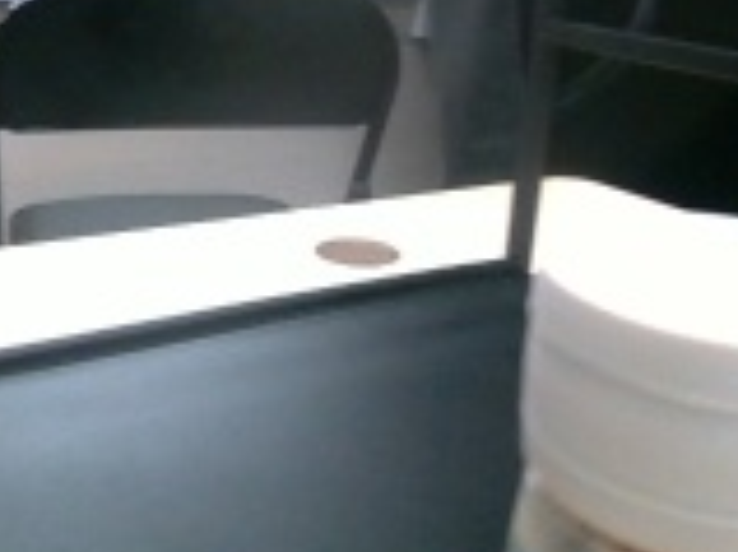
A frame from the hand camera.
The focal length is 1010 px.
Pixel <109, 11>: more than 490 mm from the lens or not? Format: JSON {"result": true}
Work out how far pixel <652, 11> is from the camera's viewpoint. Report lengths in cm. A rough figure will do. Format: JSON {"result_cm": 156}
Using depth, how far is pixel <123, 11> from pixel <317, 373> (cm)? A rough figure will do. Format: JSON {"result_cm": 66}
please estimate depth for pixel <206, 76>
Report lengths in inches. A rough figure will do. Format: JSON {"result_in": 42}
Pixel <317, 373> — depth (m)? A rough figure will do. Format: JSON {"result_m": 0.45}
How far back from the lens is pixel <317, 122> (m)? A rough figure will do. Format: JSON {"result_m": 1.14}
